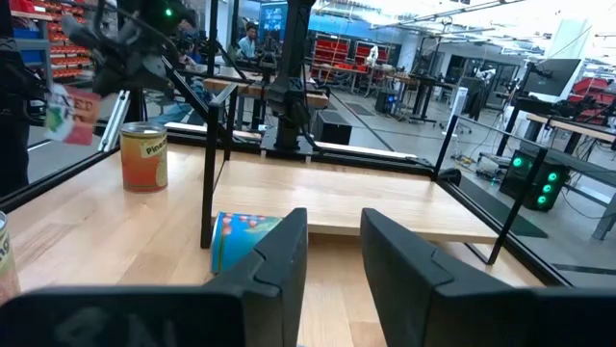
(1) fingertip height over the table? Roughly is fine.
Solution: Roughly 19 cm.
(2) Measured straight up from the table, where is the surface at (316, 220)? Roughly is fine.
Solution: Roughly 4 cm.
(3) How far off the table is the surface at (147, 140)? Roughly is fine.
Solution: Roughly 9 cm.
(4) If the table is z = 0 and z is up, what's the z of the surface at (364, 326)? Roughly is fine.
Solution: Roughly 0 cm.
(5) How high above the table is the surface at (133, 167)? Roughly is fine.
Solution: Roughly 4 cm.
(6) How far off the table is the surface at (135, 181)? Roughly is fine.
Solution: Roughly 2 cm.
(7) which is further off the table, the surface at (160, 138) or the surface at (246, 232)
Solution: The surface at (160, 138).
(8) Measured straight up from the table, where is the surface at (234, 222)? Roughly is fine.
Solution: Roughly 6 cm.
